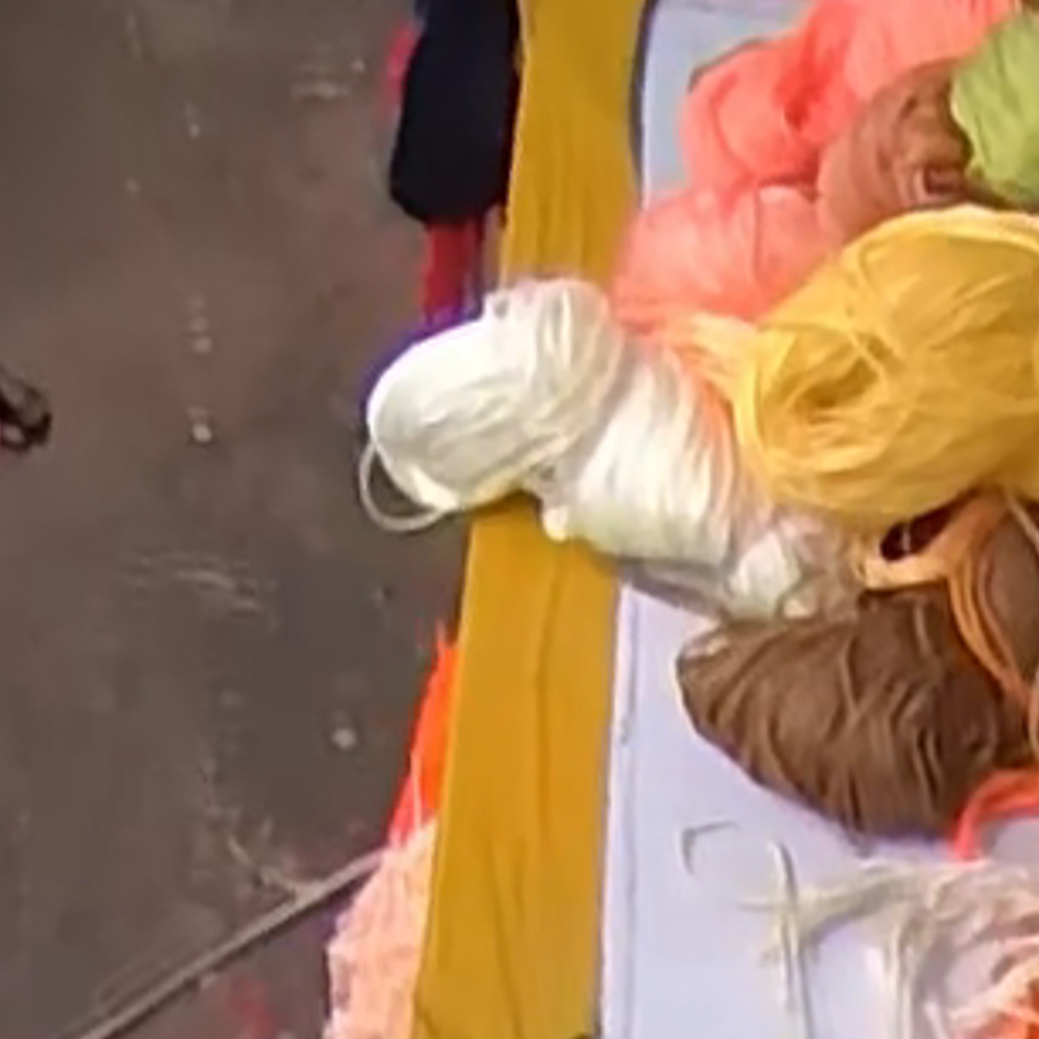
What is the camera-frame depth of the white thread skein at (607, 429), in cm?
61.2
